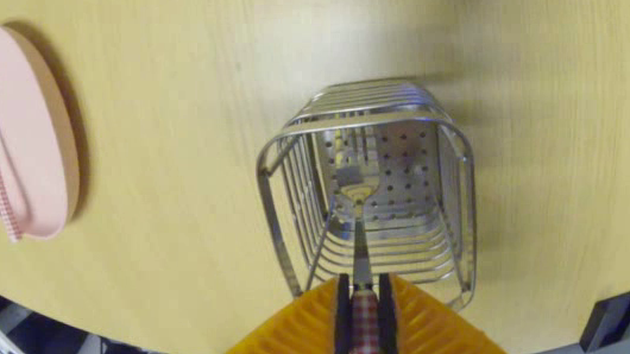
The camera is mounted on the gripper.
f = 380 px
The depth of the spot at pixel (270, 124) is 23.5 centimetres.
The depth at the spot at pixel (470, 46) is 19.6 centimetres.
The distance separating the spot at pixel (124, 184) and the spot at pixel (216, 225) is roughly 8.4 centimetres.
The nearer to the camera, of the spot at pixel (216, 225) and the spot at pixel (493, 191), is the spot at pixel (493, 191).
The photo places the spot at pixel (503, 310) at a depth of 26.7 centimetres.
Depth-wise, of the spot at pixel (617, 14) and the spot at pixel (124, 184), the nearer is the spot at pixel (617, 14).
